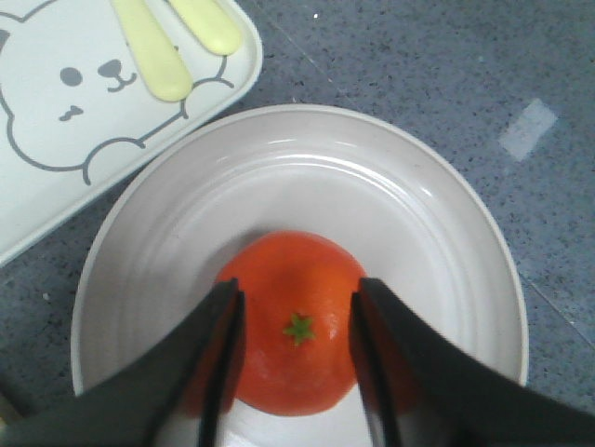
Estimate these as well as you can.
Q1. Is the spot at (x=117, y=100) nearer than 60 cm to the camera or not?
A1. yes

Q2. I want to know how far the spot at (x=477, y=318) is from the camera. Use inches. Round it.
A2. approximately 9 in

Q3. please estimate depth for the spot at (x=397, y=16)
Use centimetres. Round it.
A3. approximately 28 cm

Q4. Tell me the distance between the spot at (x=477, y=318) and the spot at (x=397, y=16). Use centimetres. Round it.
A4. approximately 18 cm

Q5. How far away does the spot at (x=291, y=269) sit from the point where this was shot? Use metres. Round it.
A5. approximately 0.17 m

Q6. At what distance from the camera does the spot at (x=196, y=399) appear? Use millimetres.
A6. approximately 80 mm

